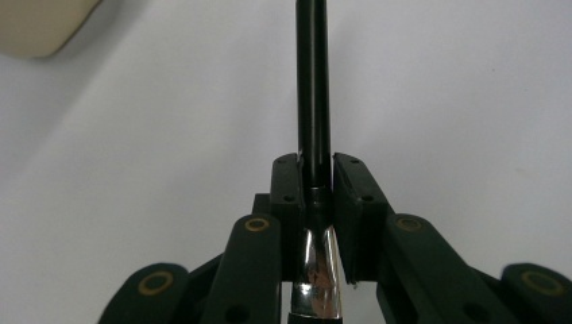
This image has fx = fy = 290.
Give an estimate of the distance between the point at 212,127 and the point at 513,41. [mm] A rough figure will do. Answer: 161
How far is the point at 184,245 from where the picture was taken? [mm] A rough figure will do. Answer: 148
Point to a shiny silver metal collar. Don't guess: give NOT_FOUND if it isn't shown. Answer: 317,274
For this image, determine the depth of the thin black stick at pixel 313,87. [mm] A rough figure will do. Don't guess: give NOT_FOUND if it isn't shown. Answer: 90
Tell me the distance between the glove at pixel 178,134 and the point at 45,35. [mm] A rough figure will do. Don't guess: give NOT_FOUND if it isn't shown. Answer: NOT_FOUND
